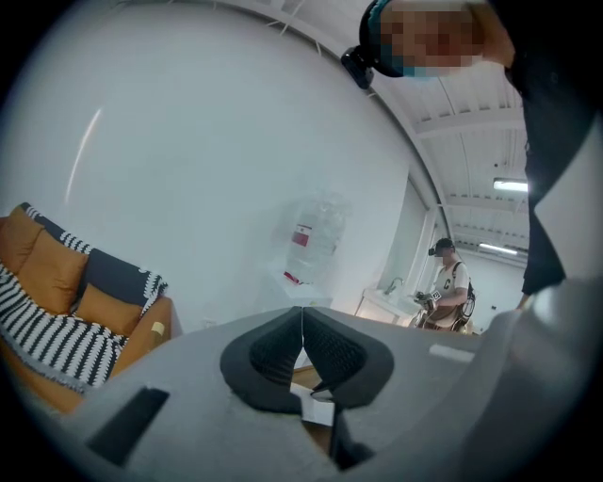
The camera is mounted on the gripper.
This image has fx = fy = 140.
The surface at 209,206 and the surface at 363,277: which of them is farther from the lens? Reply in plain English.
The surface at 363,277 is more distant.
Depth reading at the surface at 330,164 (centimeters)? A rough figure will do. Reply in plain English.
Depth: 94 cm.
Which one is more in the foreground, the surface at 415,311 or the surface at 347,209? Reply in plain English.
Pretty sure it's the surface at 347,209.
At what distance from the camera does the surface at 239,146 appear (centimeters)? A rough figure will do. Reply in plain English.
Approximately 67 cm.
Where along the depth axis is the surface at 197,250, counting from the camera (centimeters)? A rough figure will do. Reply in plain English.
66 cm or so.
